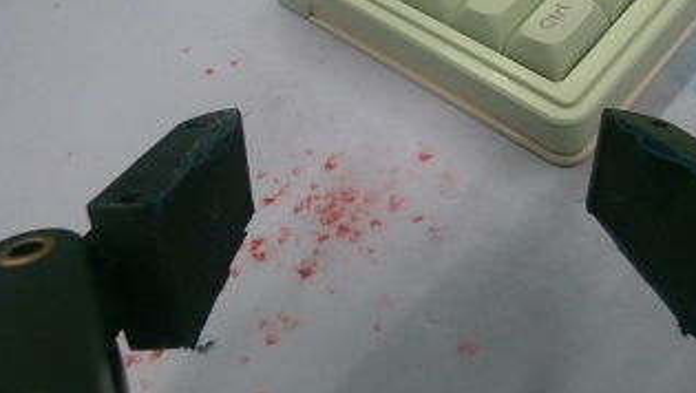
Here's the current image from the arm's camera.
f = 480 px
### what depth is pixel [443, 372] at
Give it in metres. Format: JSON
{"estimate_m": 0.119}

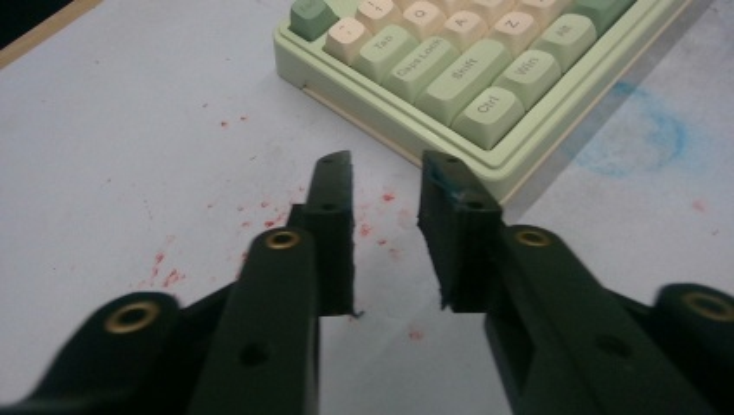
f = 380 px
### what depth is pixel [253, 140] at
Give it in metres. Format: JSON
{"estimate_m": 0.198}

